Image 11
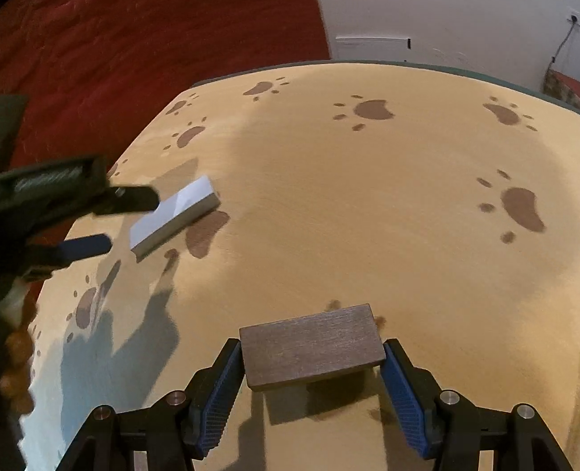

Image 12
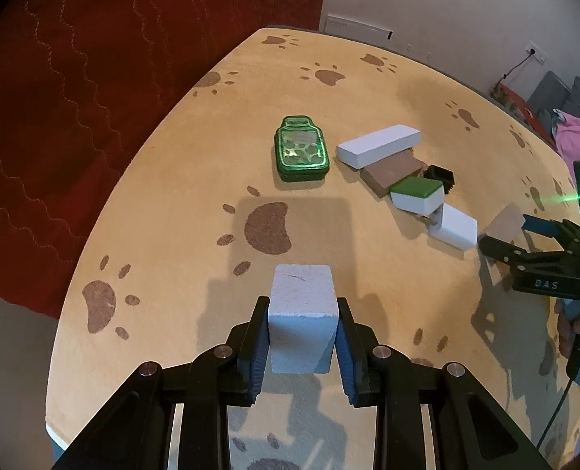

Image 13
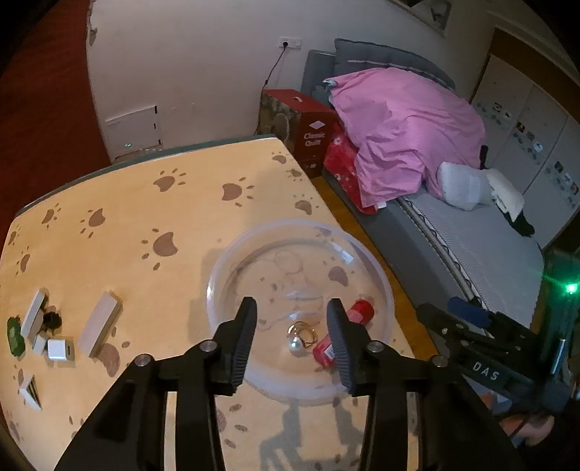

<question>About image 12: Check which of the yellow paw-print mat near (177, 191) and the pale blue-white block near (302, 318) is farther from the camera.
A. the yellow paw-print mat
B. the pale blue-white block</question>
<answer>A</answer>
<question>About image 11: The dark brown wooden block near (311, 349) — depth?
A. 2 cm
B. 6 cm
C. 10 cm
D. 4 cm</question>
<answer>C</answer>
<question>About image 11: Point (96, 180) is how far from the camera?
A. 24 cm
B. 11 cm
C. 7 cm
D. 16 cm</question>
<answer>B</answer>
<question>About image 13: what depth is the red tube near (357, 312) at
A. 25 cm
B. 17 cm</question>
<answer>A</answer>
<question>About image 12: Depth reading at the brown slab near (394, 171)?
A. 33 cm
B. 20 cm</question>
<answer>B</answer>
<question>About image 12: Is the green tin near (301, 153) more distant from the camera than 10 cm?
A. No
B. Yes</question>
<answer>B</answer>
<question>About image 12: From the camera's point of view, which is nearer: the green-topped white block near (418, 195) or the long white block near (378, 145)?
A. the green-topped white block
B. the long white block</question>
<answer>A</answer>
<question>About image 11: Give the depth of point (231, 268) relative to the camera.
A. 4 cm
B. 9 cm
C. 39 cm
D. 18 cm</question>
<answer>D</answer>
